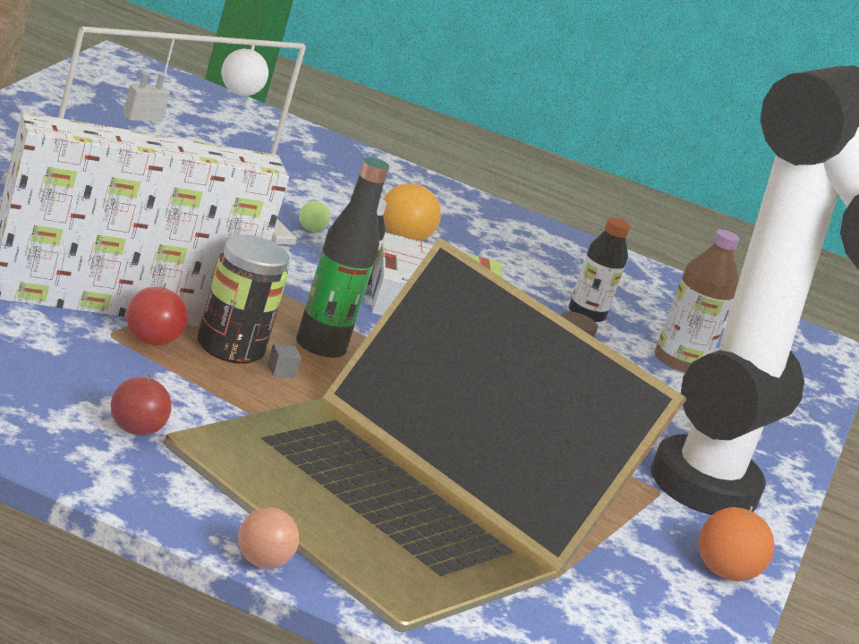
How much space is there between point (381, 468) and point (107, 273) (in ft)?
1.274

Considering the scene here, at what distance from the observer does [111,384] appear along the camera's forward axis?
7.535 feet

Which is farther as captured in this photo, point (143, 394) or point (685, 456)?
point (685, 456)

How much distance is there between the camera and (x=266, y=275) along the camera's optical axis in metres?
2.374

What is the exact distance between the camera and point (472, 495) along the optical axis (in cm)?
226.4

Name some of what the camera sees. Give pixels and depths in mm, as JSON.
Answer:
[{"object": "bottle", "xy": [700, 304], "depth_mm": 2715}, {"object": "laptop", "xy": [446, 447], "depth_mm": 2296}]

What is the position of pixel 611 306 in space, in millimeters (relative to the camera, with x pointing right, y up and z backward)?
(237, 20, -2877)

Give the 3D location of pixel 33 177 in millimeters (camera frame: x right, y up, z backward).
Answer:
(-419, 153, -2333)

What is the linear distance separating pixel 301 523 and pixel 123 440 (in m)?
0.209

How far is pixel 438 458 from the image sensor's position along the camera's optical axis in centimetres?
229.6

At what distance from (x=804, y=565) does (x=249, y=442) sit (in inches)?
71.85

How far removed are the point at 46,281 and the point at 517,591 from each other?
63.7 centimetres

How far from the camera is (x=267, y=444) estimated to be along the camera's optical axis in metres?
2.253

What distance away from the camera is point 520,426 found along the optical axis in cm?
226.9

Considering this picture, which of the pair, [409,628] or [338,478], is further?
[338,478]

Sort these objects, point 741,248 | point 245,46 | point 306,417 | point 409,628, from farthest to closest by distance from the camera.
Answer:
point 741,248 > point 245,46 > point 306,417 > point 409,628

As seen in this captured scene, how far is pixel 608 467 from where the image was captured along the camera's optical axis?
221.2cm

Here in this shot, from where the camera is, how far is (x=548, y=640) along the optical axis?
209.6 cm
